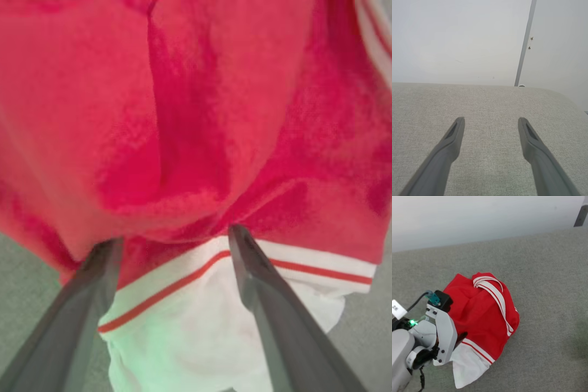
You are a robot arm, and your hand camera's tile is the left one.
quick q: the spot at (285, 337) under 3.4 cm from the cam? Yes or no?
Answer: no
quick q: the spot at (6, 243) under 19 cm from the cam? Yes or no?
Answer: yes
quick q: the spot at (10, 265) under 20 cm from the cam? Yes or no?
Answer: yes
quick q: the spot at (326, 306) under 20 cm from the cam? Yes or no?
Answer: yes
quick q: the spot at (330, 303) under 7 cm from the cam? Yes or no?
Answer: no
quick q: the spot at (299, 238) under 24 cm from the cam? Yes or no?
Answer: yes
